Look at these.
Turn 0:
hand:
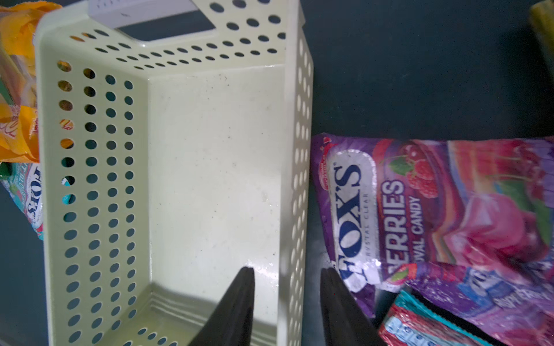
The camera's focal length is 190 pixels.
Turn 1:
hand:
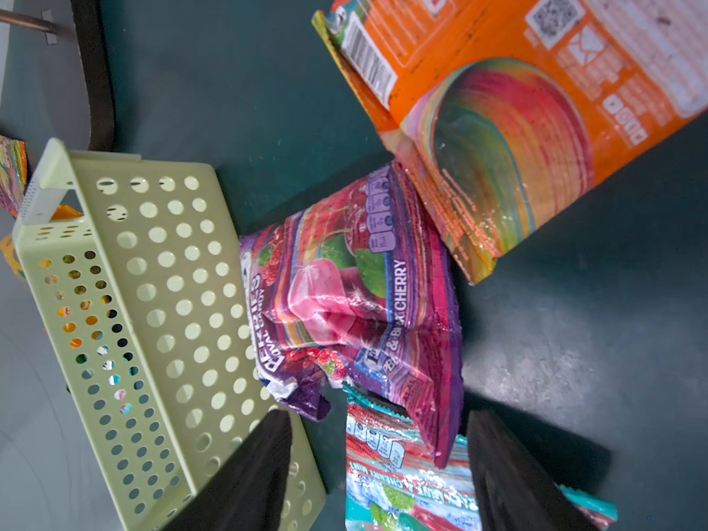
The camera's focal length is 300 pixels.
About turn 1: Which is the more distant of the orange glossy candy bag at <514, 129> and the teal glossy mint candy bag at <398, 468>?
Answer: teal glossy mint candy bag
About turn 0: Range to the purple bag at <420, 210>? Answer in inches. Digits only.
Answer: 4.4
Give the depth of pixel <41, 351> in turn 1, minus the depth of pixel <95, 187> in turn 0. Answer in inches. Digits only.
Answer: 18.4
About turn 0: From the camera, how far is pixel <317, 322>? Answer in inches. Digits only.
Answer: 7.0
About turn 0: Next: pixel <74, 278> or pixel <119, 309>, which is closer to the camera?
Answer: pixel <74, 278>
